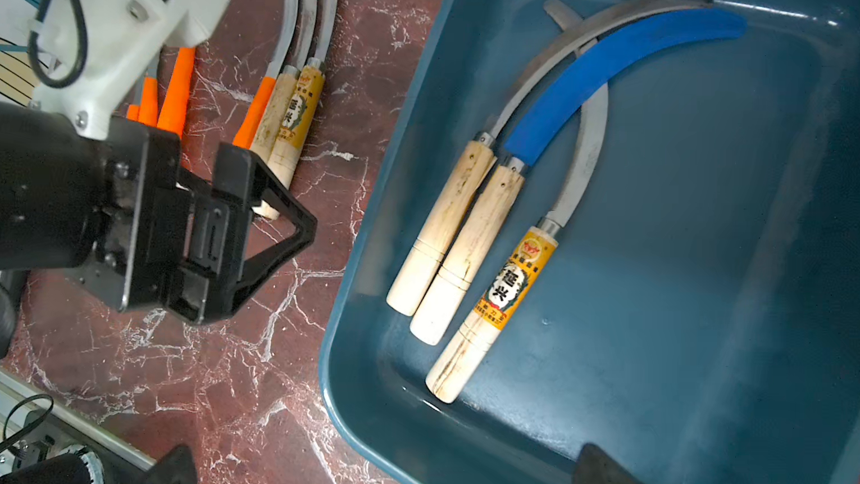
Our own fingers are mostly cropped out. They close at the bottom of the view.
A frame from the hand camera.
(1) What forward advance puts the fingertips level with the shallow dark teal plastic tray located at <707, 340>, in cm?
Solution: The along-axis distance from the fingertips to the shallow dark teal plastic tray works out to 12.5cm.
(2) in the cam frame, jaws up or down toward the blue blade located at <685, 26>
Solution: To be aimed dead at the blue blade located at <685, 26>, I should move in my camera view up.
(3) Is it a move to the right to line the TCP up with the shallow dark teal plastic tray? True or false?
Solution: True
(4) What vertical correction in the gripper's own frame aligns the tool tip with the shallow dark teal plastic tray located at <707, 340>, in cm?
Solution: The up/down move of the end effector in its own frame that lines it up with the shallow dark teal plastic tray located at <707, 340> is 6.5cm down.
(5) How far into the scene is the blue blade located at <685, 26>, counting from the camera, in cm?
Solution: The depth of the blue blade located at <685, 26> is 24.7cm.
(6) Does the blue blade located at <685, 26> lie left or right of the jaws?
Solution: The blue blade located at <685, 26> lies to the gripper's right.
